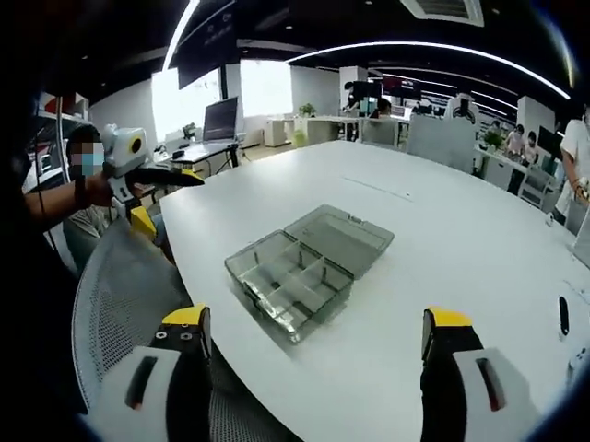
Q: Which of these is closer to the viewer: the laptop @ x=221, y=118 or the box @ x=290, y=281?
A: the box
Q: What's the camera's distance to the point at x=226, y=84? Roughly is fine.
A: 31 inches
Q: What margin of depth does the point at x=157, y=253 have over the point at x=152, y=308? Roughly is fine.
A: 4 inches
Q: Distance of the point at x=399, y=373 from the lens? Roughly is fine.
A: 6 inches
